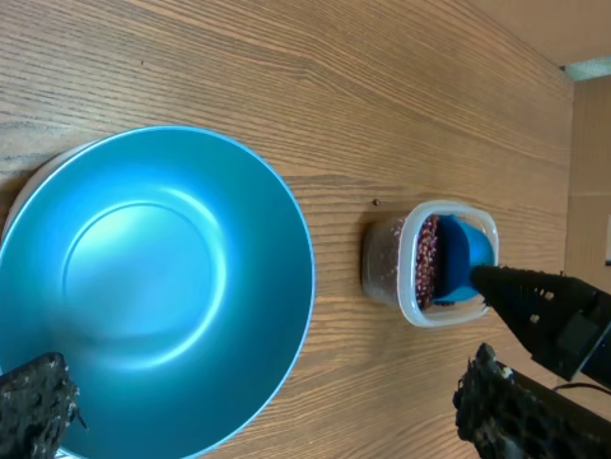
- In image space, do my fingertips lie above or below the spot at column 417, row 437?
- Above.
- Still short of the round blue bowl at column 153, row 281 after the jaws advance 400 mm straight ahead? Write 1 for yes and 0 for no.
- 0
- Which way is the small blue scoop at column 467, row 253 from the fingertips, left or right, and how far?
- 18.2 cm to the right.
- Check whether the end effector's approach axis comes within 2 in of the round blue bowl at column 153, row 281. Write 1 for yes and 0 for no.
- 0
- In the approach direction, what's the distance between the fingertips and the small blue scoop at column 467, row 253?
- 27.0 cm.
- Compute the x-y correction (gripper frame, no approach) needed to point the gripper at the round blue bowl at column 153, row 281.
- 7.7 cm to the left, then 7.3 cm down.
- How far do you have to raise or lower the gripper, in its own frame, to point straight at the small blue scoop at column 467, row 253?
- 11.8 cm down.
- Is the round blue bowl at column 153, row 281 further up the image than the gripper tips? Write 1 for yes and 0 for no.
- 1.
